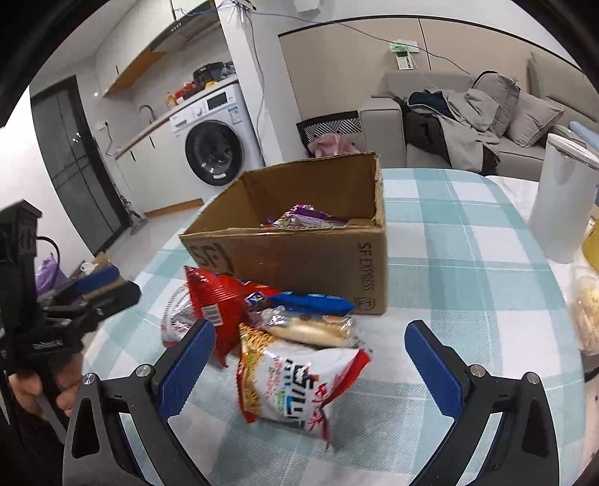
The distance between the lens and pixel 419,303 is 9 inches.
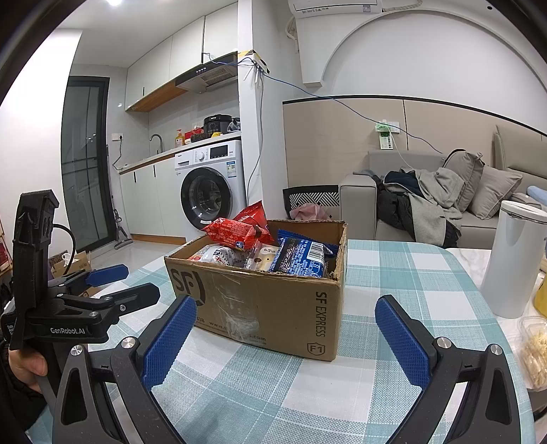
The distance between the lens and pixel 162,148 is 98 inches.
